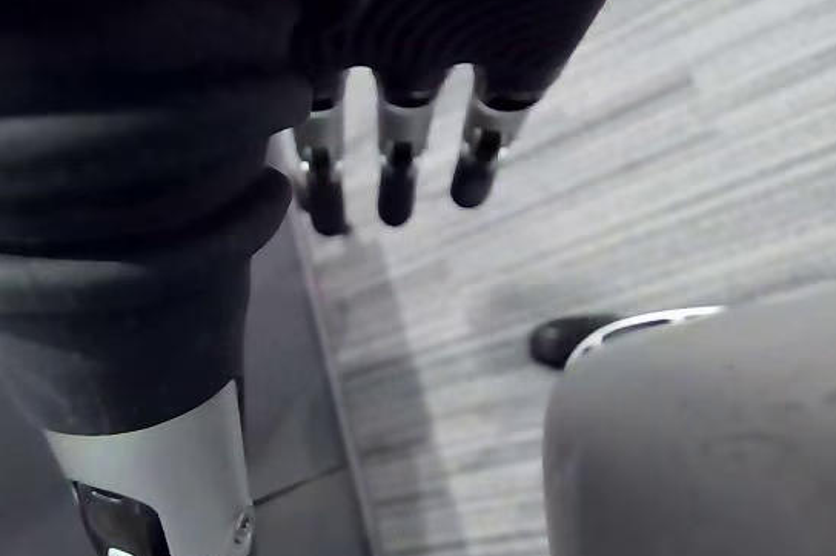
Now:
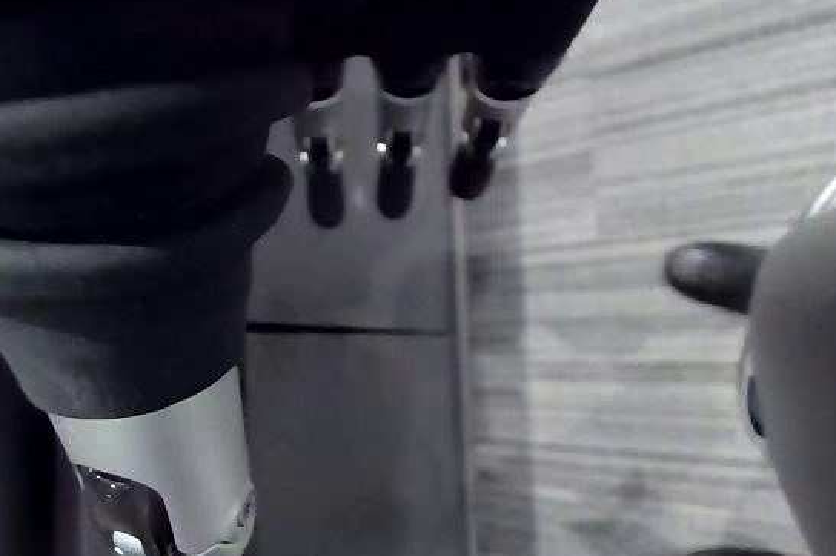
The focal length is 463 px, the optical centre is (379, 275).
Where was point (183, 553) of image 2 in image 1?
on the gripper
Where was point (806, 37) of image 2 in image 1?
[581, 143]
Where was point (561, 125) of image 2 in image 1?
[418, 239]
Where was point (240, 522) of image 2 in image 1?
on the gripper
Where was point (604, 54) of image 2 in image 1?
[437, 177]
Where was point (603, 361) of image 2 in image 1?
[504, 444]
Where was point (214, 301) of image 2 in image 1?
on the gripper
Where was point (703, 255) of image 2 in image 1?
[558, 331]
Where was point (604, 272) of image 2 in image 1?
[484, 361]
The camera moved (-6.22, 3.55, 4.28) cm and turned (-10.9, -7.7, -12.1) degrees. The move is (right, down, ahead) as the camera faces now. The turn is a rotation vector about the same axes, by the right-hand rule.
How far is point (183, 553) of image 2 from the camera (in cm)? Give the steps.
In image 1: it moves with the camera, so can't triangulate
Depth by eye ≈ 7.3 cm
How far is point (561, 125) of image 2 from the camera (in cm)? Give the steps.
In image 1: (418, 239)
Lens distortion: small
With the camera's turn undone = (418, 239) rotated by (10.9, 7.7, 12.1) degrees = (501, 163)
Parallax in x = 501 - 561 = -60 px
Pixels from centre = 501 - 379 = 122 px
Depth = (focal length · move right - pixels from centre · move ahead) / parallax = (463 · (-6.22) - 122 · 4.28) / (-60) = (-2879.86 - 522.16) / (-60) = -3402.02 / (-60) = 56.7 cm
